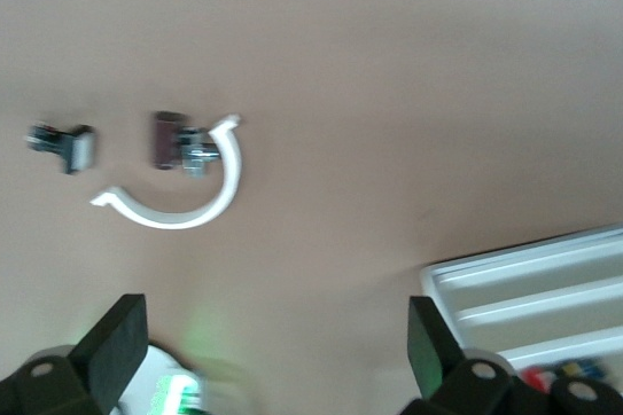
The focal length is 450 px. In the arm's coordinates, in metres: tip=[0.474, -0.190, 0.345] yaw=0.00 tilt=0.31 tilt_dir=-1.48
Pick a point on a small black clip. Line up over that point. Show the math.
Small black clip: at (63, 146)
Going straight down, the gripper lands at: (285, 86)
Offset right in the image ≈ -0.244 m
Offset up in the image ≈ -0.053 m
Image right, in the arm's axes = (cos(yaw), sin(yaw)) = (cos(0.00), sin(0.00)) = (1.000, 0.000)
Image up, in the arm's axes = (-sin(yaw), cos(yaw)) = (0.000, 1.000)
Move = offset right × image right + offset up × image up = -0.244 × (1.000, 0.000) + (-0.053) × (0.000, 1.000) = (-0.244, -0.053) m
New position = tip + move = (0.474, -0.190) + (-0.244, -0.053) = (0.230, -0.243) m
Distance to move = √((-0.244)² + (-0.053)²) = 0.250 m
Lined up before moving (within 0.02 m)? 0.250 ≥ 0.02, so no
